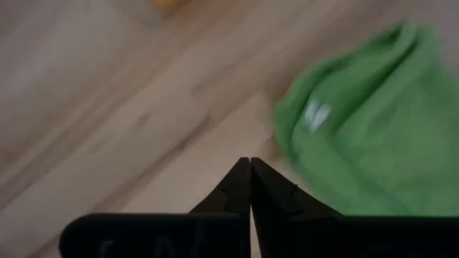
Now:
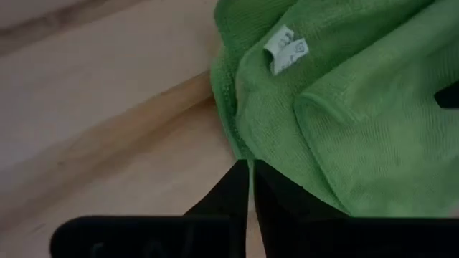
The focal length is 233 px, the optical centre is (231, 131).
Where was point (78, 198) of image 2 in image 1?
hidden
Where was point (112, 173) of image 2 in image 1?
hidden
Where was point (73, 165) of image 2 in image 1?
hidden
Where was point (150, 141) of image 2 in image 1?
hidden
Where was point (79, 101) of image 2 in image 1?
[194, 187]
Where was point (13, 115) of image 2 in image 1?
[167, 201]
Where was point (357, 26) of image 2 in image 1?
[341, 101]
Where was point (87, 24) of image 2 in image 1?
[191, 149]
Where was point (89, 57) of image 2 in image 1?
[194, 165]
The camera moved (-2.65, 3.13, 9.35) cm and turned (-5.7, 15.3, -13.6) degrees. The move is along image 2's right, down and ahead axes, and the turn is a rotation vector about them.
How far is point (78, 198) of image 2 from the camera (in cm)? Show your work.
In image 1: hidden, so can't triangulate
Depth ≈ 12.6 cm
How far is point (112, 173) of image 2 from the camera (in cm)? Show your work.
In image 1: hidden, so can't triangulate
Depth ≈ 12.8 cm
